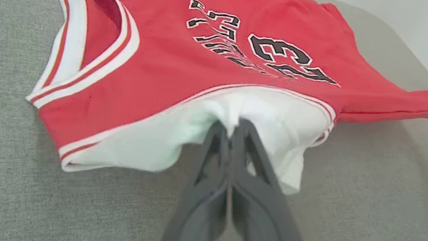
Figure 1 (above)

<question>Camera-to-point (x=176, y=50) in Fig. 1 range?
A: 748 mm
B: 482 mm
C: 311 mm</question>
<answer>C: 311 mm</answer>
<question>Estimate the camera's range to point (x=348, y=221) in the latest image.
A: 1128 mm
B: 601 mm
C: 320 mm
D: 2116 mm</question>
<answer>C: 320 mm</answer>
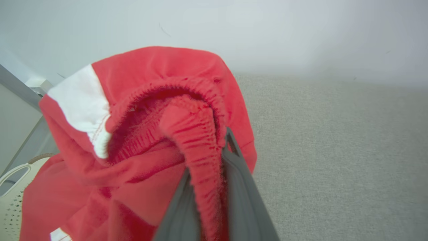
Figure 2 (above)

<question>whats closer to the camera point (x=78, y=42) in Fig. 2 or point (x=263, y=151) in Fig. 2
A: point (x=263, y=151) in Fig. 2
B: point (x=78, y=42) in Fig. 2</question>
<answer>A: point (x=263, y=151) in Fig. 2</answer>
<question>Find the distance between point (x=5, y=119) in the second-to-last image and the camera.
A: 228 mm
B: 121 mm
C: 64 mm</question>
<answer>A: 228 mm</answer>
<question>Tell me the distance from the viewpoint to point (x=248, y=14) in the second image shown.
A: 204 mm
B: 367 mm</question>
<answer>B: 367 mm</answer>
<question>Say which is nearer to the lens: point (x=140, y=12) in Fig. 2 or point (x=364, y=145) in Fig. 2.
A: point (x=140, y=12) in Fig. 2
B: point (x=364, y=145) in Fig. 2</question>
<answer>B: point (x=364, y=145) in Fig. 2</answer>
